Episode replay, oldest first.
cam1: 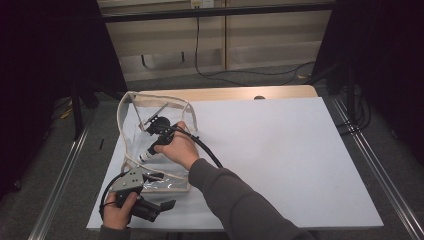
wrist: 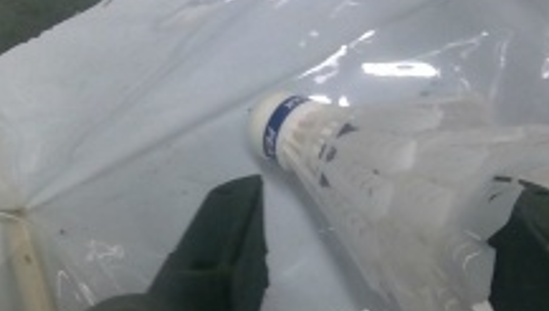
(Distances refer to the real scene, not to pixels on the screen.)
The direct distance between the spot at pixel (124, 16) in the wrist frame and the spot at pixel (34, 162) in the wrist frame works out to 7.4 centimetres.
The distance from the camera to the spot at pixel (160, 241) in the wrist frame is 20.3 centimetres.
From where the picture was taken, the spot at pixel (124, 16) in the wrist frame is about 25.2 centimetres away.
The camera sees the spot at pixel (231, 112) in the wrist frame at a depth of 21.9 centimetres.
